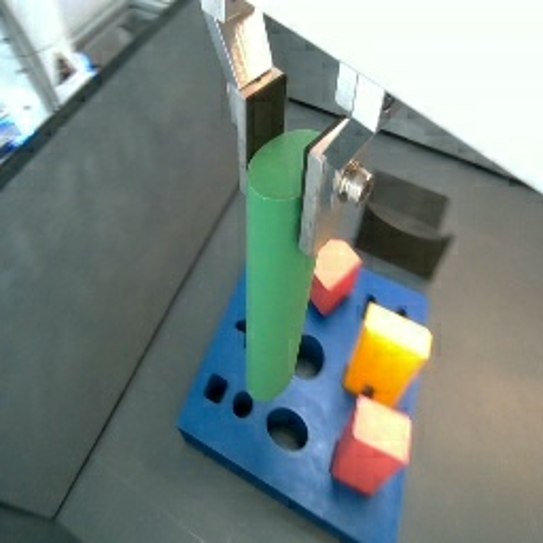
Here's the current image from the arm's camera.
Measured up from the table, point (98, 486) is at 0.0 centimeters.
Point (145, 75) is 14.6 centimeters above the table.
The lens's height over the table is 40.2 centimeters.
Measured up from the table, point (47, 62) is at 13.4 centimeters.
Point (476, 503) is 0.0 centimeters above the table.
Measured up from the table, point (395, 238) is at 4.1 centimeters.
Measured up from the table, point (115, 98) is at 15.0 centimeters.
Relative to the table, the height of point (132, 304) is 3.7 centimeters.
